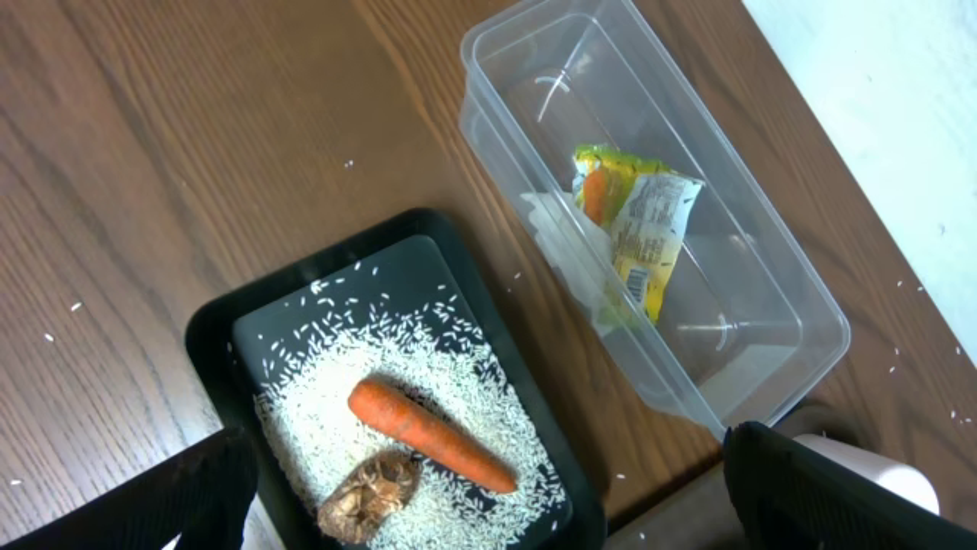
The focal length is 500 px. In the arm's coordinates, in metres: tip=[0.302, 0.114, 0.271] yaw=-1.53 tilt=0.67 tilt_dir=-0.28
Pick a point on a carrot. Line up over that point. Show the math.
Carrot: pixel (382, 405)
Spot straight below the gripper: (396, 384)
Offset right in the image ≈ -0.011 m
Offset up in the image ≈ -0.013 m
Image right, in the arm's axes = (cos(yaw), sin(yaw)) = (cos(-1.53), sin(-1.53)) = (0.041, -0.999)
Image up, in the arm's axes = (-sin(yaw), cos(yaw)) = (0.999, 0.041)
Move = offset right × image right + offset up × image up = -0.011 × (0.041, -0.999) + (-0.013) × (0.999, 0.041) = (-0.013, 0.010) m
New position = tip + move = (0.302, 0.114) + (-0.013, 0.010) = (0.289, 0.124) m
Distance to move = √((-0.013)² + 0.010²) = 0.016 m
Lined up before moving (within 0.02 m)? 0.016 < 0.02, so yes
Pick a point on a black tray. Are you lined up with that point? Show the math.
Black tray: pixel (219, 364)
Spot straight below the gripper: (396, 384)
Offset right in the image ≈ -0.119 m
Offset up in the image ≈ 0.013 m
Image right, in the arm's axes = (cos(yaw), sin(yaw)) = (cos(-1.53), sin(-1.53)) = (0.041, -0.999)
Image up, in the arm's axes = (-sin(yaw), cos(yaw)) = (0.999, 0.041)
Move = offset right × image right + offset up × image up = -0.119 × (0.041, -0.999) + 0.013 × (0.999, 0.041) = (0.008, 0.119) m
New position = tip + move = (0.302, 0.114) + (0.008, 0.119) = (0.310, 0.233) m
Distance to move = √(0.008² + 0.119²) = 0.119 m
Lined up (within 0.02 m)? 0.119 ≥ 0.02, so no
